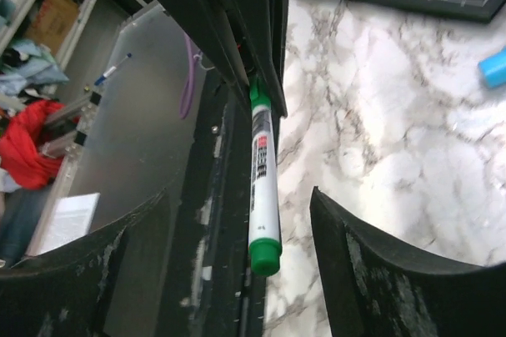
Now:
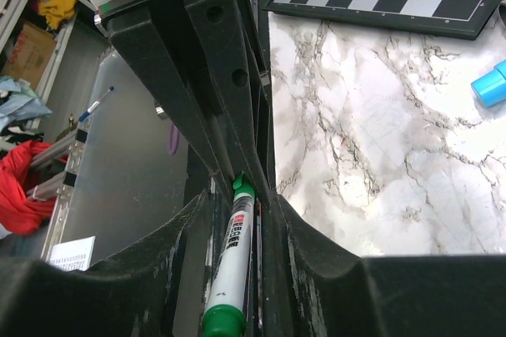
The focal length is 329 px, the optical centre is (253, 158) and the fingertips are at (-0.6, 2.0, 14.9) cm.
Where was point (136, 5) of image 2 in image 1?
out of view
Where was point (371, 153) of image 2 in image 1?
[373, 126]
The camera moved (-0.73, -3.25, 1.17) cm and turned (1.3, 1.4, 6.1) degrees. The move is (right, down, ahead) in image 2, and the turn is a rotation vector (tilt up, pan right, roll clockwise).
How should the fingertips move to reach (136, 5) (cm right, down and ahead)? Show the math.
Same point in image 1: out of view, so can't triangulate
Depth ≈ 14.2 cm
Right of the camera = (x - centre x) * depth / focal length = (136 - 253) * 14.2 / 329 = -5.0 cm
Down from the camera = (y - centre y) * depth / focal length = (5 - 158) * 14.2 / 329 = -6.6 cm
From the fingertips = (right, down, depth) - fingertips = (-5.0, -6.6, 14.2) - (-0.6, 2.0, 14.9) = (-4.4, -8.6, -0.7) cm
Between the fingers? no
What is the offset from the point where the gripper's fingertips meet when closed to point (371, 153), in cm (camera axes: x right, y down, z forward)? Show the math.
Same point in image 1: (373, 126)
Lens distortion: small
With the camera's turn undone = (373, 126) rotated by (-1.3, -1.4, -6.1) degrees = (360, 122)
Shift in y = 122 - 153 = -31 px
Pixels from centre = 122 - 158 = -36 px
Depth = (focal length * move down - pixels from centre * move ahead) / shift = (329 * (-3.25) - (-36) * 1.17) / (-31) = (-1069.25 - (-42.12)) / (-31) = -1027.13 / (-31) = 33.1 cm
Right of the camera = (x - centre x) * depth / focal length = (371 - 253) * 33.1 / 329 = 11.9 cm
Down from the camera = (y - centre y) * depth / focal length = (153 - 158) * 33.1 / 329 = -0.5 cm
From the fingertips = (right, down, depth) - fingertips = (11.9, -0.5, 33.1) - (-0.6, 2.0, 14.9) = (12.5, -2.5, 18.2) cm
Between the fingers? no
